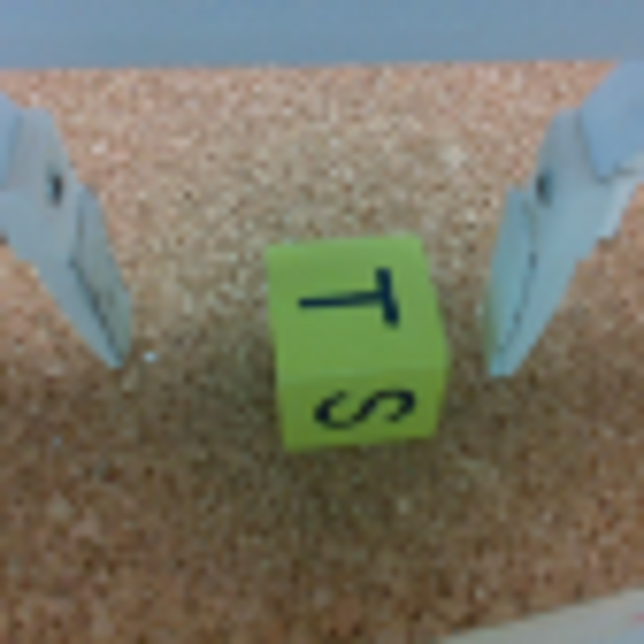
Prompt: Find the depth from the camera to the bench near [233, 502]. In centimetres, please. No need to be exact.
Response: Roughly 18cm.

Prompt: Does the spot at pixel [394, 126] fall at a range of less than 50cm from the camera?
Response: Yep.

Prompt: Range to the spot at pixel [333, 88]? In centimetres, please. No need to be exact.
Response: Roughly 25cm.

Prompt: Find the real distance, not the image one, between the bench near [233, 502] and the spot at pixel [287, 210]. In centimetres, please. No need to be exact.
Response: Roughly 9cm.

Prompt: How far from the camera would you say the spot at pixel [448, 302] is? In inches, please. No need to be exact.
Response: Roughly 8in.

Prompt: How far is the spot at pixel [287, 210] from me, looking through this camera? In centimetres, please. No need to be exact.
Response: Roughly 23cm.

